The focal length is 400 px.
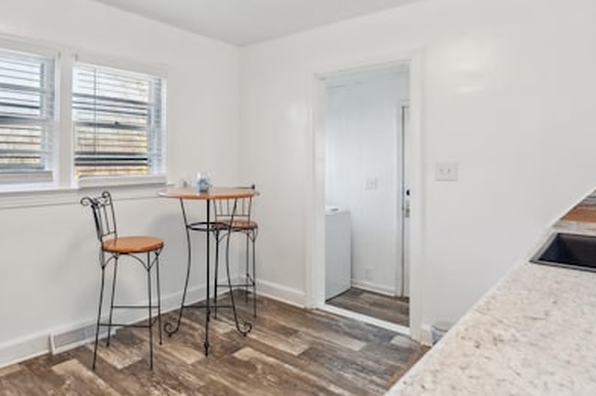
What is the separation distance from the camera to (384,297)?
4288 millimetres

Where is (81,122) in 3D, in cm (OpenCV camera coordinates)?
(-154, -53, 256)

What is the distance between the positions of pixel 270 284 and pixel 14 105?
101 inches

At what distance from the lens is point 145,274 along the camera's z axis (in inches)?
119

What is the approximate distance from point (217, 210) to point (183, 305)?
2.95 feet

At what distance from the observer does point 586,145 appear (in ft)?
8.24

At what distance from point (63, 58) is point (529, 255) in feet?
9.02

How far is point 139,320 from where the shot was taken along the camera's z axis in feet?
9.81

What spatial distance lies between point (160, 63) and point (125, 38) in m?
0.35

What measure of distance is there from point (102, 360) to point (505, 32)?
3233 millimetres

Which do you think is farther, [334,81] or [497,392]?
[334,81]

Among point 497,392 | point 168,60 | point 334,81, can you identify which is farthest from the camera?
point 334,81

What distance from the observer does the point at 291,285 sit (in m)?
3.67

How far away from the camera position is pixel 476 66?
2.76 m

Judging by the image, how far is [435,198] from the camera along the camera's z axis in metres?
2.95

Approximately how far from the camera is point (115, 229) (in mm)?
2717

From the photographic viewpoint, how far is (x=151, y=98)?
3047mm

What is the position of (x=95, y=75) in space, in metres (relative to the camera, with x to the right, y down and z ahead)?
(-1.48, -0.89, 2.62)

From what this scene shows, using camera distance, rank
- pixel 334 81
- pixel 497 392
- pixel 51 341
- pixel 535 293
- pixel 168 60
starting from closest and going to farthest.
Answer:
pixel 497 392 < pixel 535 293 < pixel 51 341 < pixel 168 60 < pixel 334 81

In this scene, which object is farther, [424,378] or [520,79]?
[520,79]

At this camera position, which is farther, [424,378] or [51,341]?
[51,341]

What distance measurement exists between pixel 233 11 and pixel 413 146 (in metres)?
1.65

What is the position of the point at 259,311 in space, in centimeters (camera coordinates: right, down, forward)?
(-36, 94, 342)
